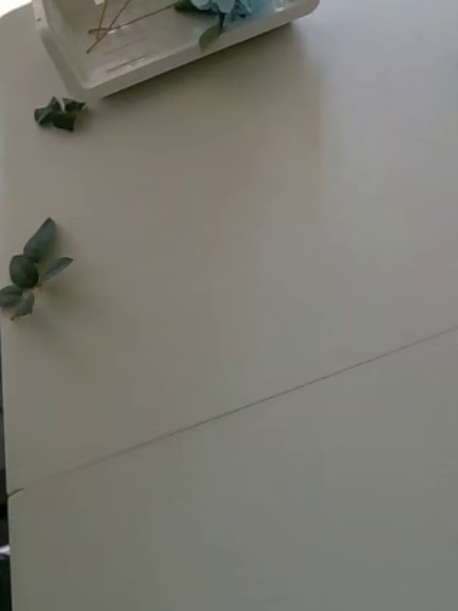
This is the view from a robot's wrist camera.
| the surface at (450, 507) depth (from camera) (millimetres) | 417 |
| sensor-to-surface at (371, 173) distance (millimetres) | 591 |
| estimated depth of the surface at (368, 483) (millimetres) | 437 |
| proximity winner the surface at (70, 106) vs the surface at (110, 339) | surface at (110, 339) |
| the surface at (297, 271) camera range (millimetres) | 546 |
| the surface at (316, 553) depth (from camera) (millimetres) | 420 |
